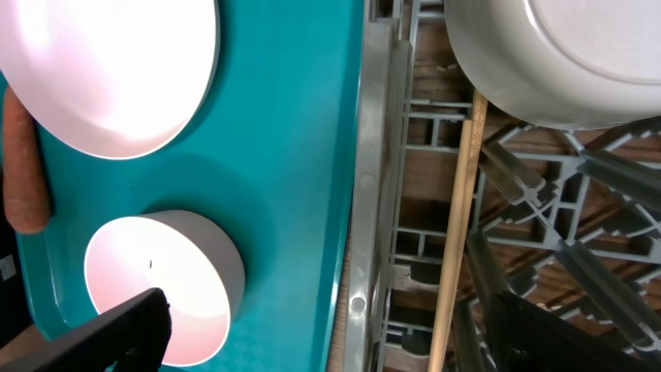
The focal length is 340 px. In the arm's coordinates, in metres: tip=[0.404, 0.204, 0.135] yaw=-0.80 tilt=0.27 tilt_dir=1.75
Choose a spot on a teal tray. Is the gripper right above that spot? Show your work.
Teal tray: pixel (253, 169)
Spot straight below the gripper: (349, 248)
Offset right in the image ≈ -0.088 m
Offset up in the image ≈ 0.002 m
Image right, in the arm's axes = (cos(yaw), sin(yaw)) = (cos(-0.80), sin(-0.80)) = (0.697, -0.717)
Image up, in the arm's axes = (-sin(yaw), cos(yaw)) = (0.717, 0.697)
Move = offset right × image right + offset up × image up = -0.088 × (0.697, -0.717) + 0.002 × (0.717, 0.697) = (-0.060, 0.064) m
Target = tip + move = (0.404, 0.204) + (-0.060, 0.064) = (0.344, 0.268) m
Distance to move = √((-0.060)² + 0.064²) = 0.088 m
Lined up (within 0.02 m)? 0.088 ≥ 0.02, so no
